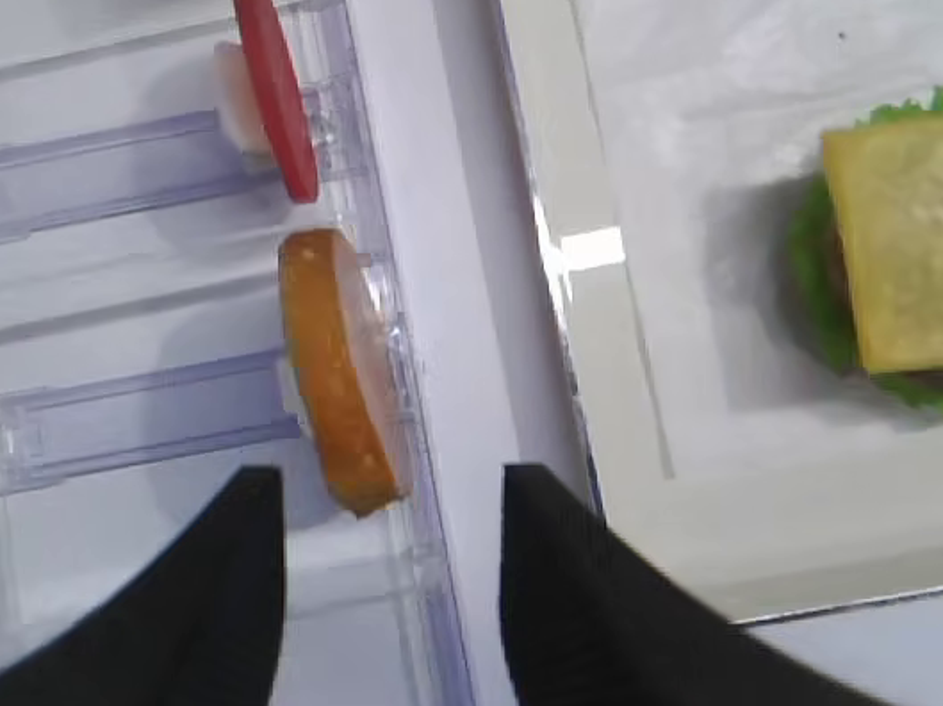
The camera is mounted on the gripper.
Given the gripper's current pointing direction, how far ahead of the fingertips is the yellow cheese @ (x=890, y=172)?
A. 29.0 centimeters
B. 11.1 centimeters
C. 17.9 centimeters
C.
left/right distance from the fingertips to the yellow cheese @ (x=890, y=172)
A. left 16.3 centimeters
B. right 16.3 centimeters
B.
